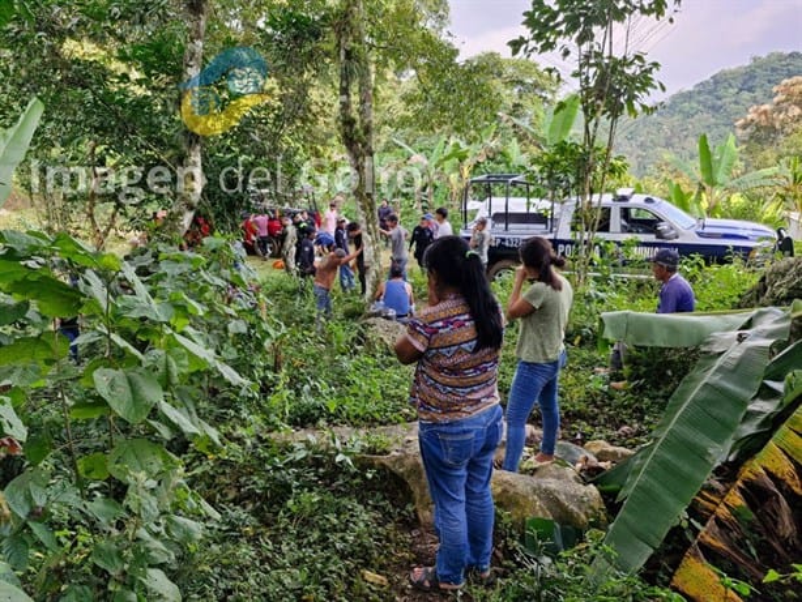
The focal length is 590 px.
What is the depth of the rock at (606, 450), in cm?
435.2
